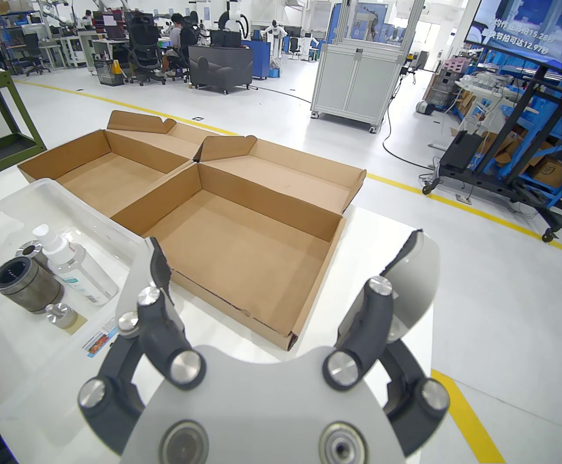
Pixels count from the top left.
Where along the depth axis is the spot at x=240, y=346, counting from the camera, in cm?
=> 26.1 centimetres
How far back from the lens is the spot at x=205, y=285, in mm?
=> 317 millimetres
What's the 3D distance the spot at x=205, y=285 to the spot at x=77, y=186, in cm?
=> 41.3 centimetres
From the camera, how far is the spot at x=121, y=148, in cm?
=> 54.5 centimetres
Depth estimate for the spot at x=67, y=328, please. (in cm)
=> 24.6 centimetres
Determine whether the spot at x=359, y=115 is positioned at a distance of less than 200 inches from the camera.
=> yes
